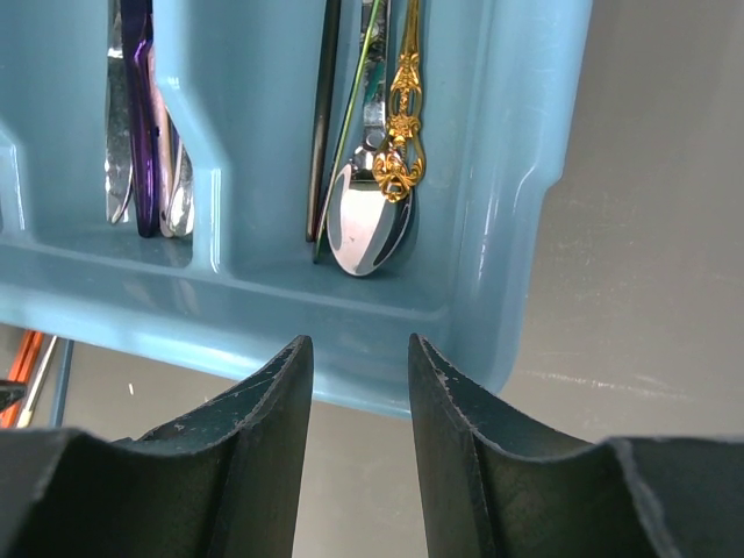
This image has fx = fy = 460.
Input: How much does the wrist need to advance for the fingertips to be even with the silver spoon near 367,226? Answer in a sentence.
Output: The approach-axis offset between the TCP and the silver spoon near 367,226 is 3.0 in.
Input: Is the gold ornate handle near 396,177 leftwards compared to the claw?
Output: no
Input: How far does the camera sit from the gold ornate handle near 396,177? Answer in a sentence.
Output: From the lens, the gold ornate handle near 396,177 is about 8.4 in away.
Input: Is the target, the teal tray near 213,302, left or right of where the fingers are? Answer in a sentence.
Output: Relative to the gripper, the teal tray near 213,302 is on the left.
Input: Moving forward 0.7 in along where it's aimed, does the hand stay short of the teal tray near 213,302?
Output: yes
